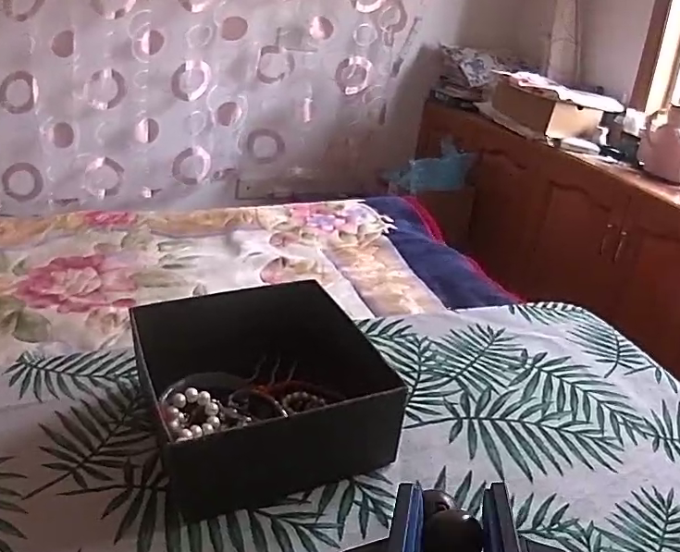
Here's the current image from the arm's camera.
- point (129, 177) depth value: 2.01 m
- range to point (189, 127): 2.02 m
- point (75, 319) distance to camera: 0.94 m
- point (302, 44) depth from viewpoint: 2.03 m
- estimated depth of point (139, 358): 0.30 m
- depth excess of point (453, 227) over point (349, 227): 0.56 m
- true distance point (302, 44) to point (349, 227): 0.96 m
